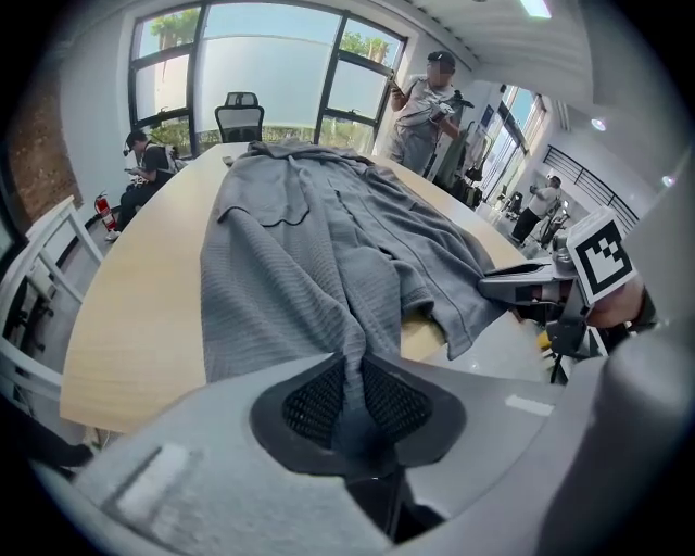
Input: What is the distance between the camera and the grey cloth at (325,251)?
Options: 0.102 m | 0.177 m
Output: 0.177 m
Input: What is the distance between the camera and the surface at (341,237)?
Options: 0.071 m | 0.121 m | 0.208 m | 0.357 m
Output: 0.208 m
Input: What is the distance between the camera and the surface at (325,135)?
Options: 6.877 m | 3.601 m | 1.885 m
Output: 1.885 m
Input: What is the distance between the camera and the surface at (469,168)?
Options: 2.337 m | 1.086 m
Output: 2.337 m
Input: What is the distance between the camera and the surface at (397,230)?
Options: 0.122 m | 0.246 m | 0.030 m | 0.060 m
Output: 0.246 m
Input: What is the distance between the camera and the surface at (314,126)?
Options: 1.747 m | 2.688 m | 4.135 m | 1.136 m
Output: 1.747 m
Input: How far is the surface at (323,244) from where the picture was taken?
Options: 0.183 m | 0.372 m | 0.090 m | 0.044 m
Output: 0.183 m
